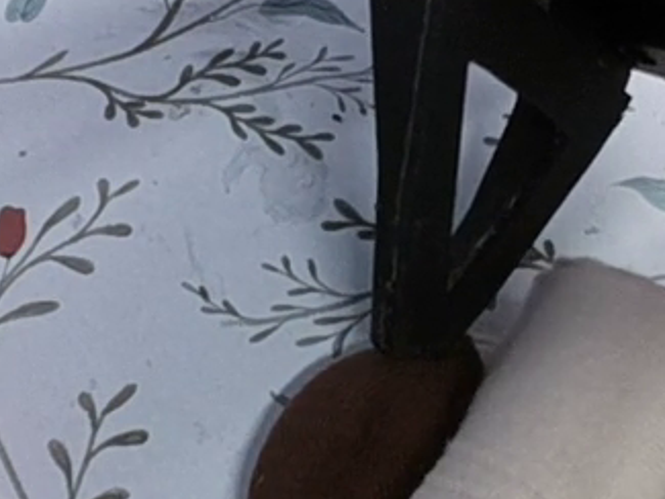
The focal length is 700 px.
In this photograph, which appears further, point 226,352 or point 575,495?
point 226,352

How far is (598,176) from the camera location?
17.0cm

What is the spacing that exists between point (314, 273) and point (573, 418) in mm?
64

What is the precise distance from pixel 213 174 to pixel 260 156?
11 mm

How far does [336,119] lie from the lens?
0.161m

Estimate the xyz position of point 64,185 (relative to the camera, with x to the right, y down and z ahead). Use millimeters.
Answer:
(-57, -13, 140)

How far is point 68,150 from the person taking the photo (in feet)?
0.470

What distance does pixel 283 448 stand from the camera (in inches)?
4.68

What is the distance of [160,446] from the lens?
12.2 cm

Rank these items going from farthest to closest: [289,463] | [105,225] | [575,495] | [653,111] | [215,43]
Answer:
[653,111] → [215,43] → [105,225] → [289,463] → [575,495]

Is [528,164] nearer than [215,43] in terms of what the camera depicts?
Yes

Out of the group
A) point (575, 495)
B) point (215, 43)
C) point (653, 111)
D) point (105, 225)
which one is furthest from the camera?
point (653, 111)

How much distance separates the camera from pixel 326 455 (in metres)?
0.118

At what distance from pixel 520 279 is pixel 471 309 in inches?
0.90

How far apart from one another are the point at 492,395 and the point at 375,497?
0.088 feet

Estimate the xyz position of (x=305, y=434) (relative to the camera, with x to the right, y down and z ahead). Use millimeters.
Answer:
(-5, 32, 120)

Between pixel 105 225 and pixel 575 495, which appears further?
pixel 105 225

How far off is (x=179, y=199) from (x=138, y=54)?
0.041 metres

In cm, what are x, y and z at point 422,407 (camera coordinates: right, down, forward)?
(1.6, 2.9, 12.4)

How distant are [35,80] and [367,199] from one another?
81mm

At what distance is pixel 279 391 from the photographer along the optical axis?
0.131m

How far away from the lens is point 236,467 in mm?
123

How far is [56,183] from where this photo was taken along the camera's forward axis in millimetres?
139
